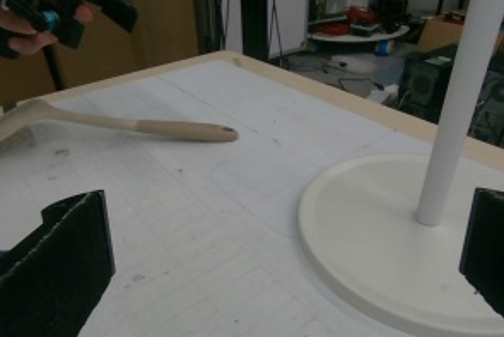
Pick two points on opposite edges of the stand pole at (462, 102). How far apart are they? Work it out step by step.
Physical span ≈ 1.8 cm
Edges: (445, 97), (474, 106)
Span in pixels = √((474 - 445)² + (106 - 97)²) = 30 px
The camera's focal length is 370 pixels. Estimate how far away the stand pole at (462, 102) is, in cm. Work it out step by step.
Distance from the camera = focal length × physical span / span in pixels = 370 × 1.8 / 30 = 22.2 cm
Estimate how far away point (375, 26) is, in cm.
277.4
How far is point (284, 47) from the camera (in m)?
2.637
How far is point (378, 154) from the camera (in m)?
0.378
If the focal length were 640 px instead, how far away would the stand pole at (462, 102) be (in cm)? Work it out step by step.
Distance from the camera = focal length × physical span / span in pixels = 640 × 1.8 / 30 = 38.4 cm
